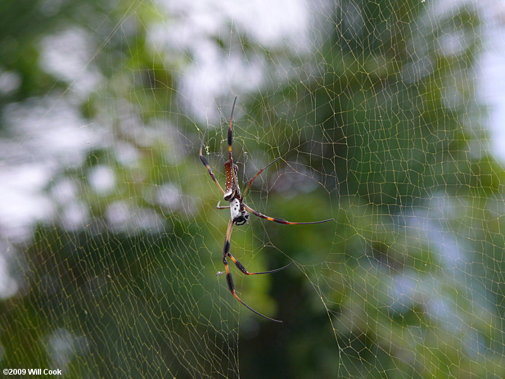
- viewer distance to the spider @ (239,210): 30 cm.
- farther one between point (411,261) and point (77,119): Point (77,119).
- point (180,210) distance to camera: 36 cm.
- point (5,118) distance to camera: 35 cm.
- Distance (point (411,261), the spider @ (239,210)): 9 cm.
